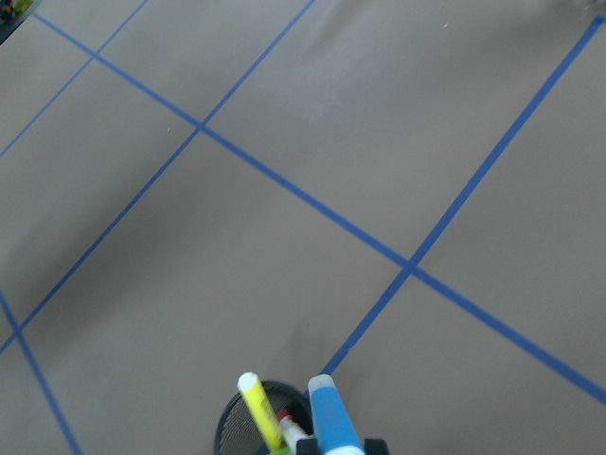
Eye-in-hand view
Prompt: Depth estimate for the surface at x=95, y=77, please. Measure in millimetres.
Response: 862 mm.

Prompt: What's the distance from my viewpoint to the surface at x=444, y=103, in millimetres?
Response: It's about 523 mm away.

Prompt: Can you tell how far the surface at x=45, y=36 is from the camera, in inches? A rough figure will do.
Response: Roughly 41 in from the viewpoint.

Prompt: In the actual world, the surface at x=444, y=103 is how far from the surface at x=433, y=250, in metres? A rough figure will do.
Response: About 0.19 m.

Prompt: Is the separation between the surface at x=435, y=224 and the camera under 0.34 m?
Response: No.

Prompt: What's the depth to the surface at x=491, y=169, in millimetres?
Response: The camera is 466 mm from the surface at x=491, y=169.

